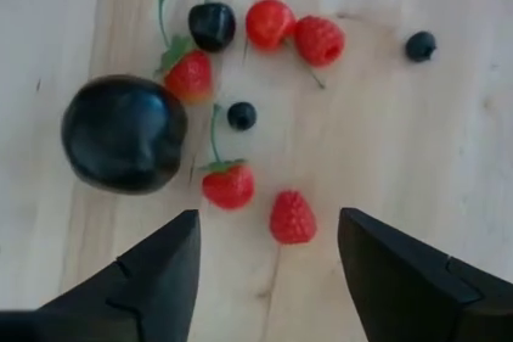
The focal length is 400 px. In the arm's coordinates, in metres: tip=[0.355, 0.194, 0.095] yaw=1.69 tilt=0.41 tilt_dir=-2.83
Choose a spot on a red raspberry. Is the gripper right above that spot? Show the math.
Red raspberry: at (293, 217)
Spot straight below the gripper: (276, 208)
Error right in the image ≈ 0.009 m
Error up in the image ≈ -0.004 m
Image right, in the arm's axes = (cos(yaw), sin(yaw)) = (cos(1.69), sin(1.69)) = (-0.119, 0.993)
Image up, in the arm's axes = (-sin(yaw), cos(yaw)) = (-0.993, -0.119)
Move = error right × image right + error up × image up = 0.009 × (-0.119, 0.993) + (-0.004) × (-0.993, -0.119) = (0.003, 0.009) m
Target = tip + move = (0.355, 0.194) + (0.003, 0.009) = (0.358, 0.203) m
Length of the move = √(0.003² + 0.009²) = 0.009 m
Lined up (within 0.02 m)? 0.009 < 0.02, so yes
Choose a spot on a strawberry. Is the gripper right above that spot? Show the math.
Strawberry: at (227, 185)
Spot straight below the gripper: (276, 208)
Error right in the image ≈ -0.025 m
Error up in the image ≈ 0.012 m
Image right, in the arm's axes = (cos(yaw), sin(yaw)) = (cos(1.69), sin(1.69)) = (-0.119, 0.993)
Image up, in the arm's axes = (-sin(yaw), cos(yaw)) = (-0.993, -0.119)
Move = error right × image right + error up × image up = -0.025 × (-0.119, 0.993) + 0.012 × (-0.993, -0.119) = (-0.009, -0.026) m
Target = tip + move = (0.355, 0.194) + (-0.009, -0.026) = (0.346, 0.168) m
Length of the move = √((-0.009)² + (-0.026)²) = 0.028 m
Lined up (within 0.02 m)? 0.028 ≥ 0.02, so no
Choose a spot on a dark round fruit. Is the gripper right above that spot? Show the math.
Dark round fruit: at (124, 135)
Spot straight below the gripper: (276, 208)
Error right in the image ≈ -0.065 m
Error up in the image ≈ 0.033 m
Image right, in the arm's axes = (cos(yaw), sin(yaw)) = (cos(1.69), sin(1.69)) = (-0.119, 0.993)
Image up, in the arm's axes = (-sin(yaw), cos(yaw)) = (-0.993, -0.119)
Move = error right × image right + error up × image up = -0.065 × (-0.119, 0.993) + 0.033 × (-0.993, -0.119) = (-0.025, -0.068) m
Target = tip + move = (0.355, 0.194) + (-0.025, -0.068) = (0.330, 0.126) m
Length of the move = √((-0.025)² + (-0.068)²) = 0.072 m
Lined up (within 0.02 m)? 0.072 ≥ 0.02, so no
